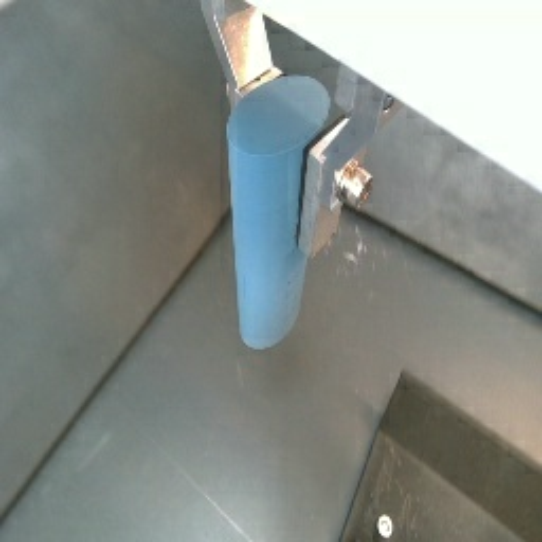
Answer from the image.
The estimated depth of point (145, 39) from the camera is 300 mm.
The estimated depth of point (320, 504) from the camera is 240 mm.
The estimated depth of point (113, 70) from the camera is 285 mm.
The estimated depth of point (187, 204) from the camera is 333 mm.
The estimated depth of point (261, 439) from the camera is 262 mm.
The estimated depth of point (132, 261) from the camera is 299 mm.
